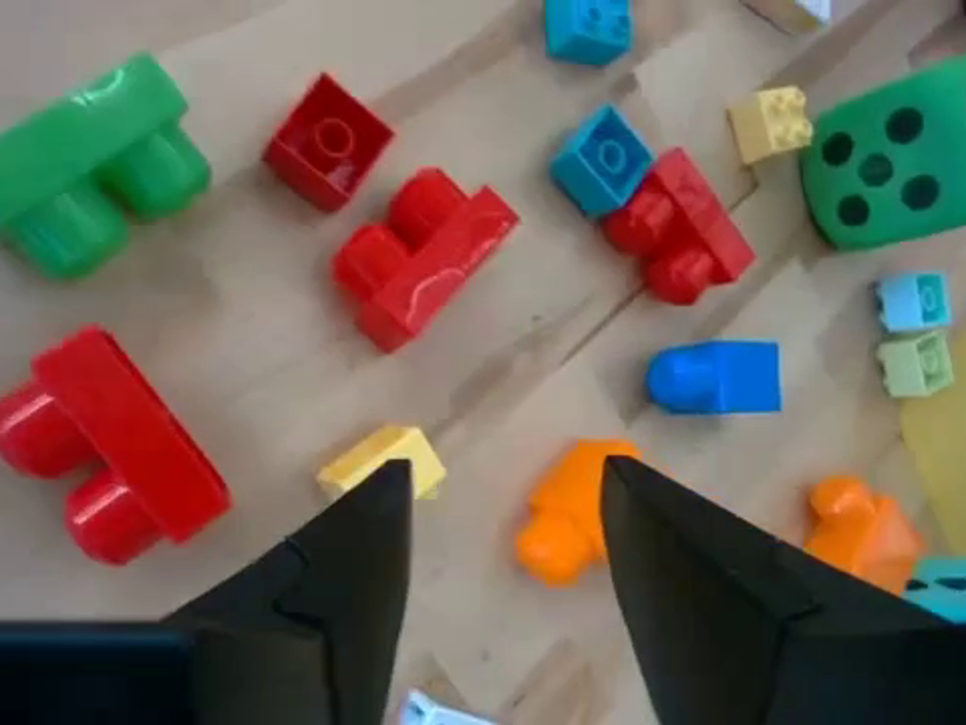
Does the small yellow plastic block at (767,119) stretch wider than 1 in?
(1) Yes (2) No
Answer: 1
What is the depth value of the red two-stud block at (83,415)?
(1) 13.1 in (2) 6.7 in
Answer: 2
